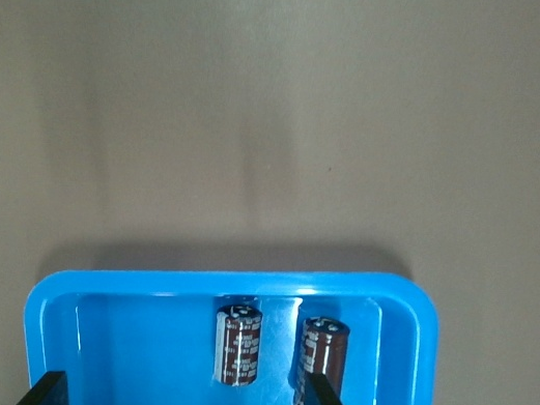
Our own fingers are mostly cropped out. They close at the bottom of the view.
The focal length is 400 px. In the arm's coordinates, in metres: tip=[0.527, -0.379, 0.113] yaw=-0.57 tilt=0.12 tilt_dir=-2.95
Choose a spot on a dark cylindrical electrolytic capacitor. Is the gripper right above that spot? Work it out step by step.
Dark cylindrical electrolytic capacitor: at (239, 321)
Spot straight below the gripper: (211, 302)
Error right in the image ~ 0.020 m
Error up in the image ~ -0.003 m
Image right, in the arm's axes = (cos(yaw), sin(yaw)) = (cos(-0.57), sin(-0.57)) = (0.842, -0.540)
Image up, in the arm's axes = (-sin(yaw), cos(yaw)) = (0.540, 0.842)
Move = error right * image right + error up * image up = 0.020 * (0.842, -0.540) + (-0.003) * (0.540, 0.842) = (0.015, -0.013) m
Target = tip + move = (0.527, -0.379) + (0.015, -0.013) = (0.542, -0.392) m
Length of the move = sqrt(0.015**2 + (-0.013)**2) = 0.01985 m
Lined up (within 0.02 m)? 0.01985 < 0.02, so yes
